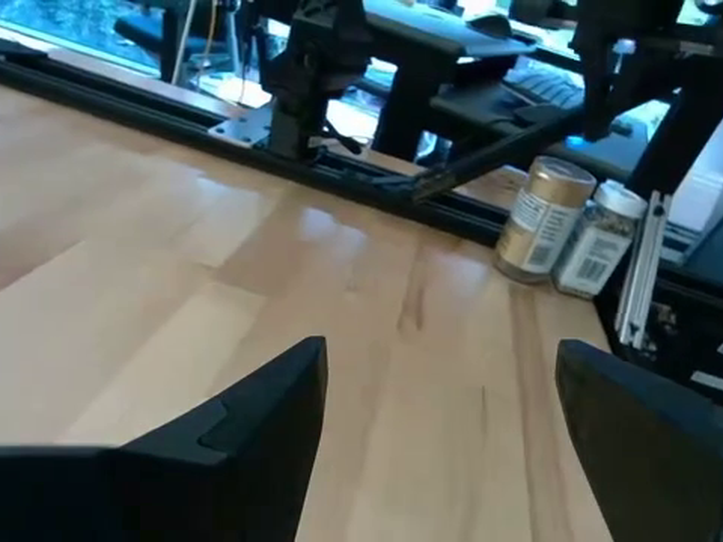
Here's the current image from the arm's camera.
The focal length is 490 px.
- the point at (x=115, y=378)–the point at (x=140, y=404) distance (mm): 23
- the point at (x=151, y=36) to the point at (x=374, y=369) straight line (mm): 2594
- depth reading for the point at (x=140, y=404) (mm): 258
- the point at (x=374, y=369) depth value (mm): 322
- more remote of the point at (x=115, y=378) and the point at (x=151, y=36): point at (x=151, y=36)
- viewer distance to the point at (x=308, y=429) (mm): 89
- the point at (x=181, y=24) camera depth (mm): 2090
